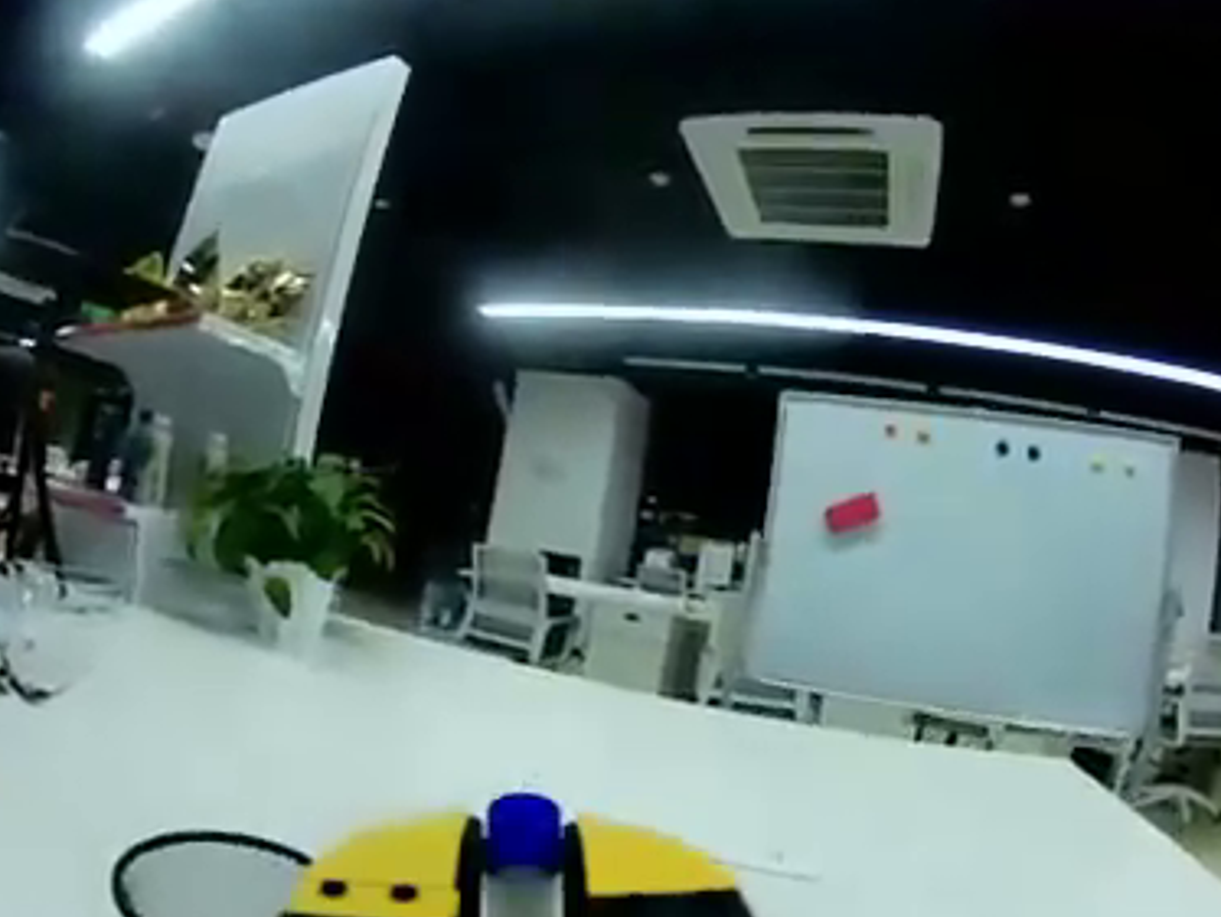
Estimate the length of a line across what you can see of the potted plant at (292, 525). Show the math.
Physical size: about 25.5 cm
Endpoints: (234, 467), (343, 576)
Size in the image = sqrt((343 - 234)^2 + (576 - 467)^2) = 154 px
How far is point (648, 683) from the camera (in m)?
3.215
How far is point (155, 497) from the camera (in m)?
1.225
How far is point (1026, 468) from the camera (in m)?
1.094
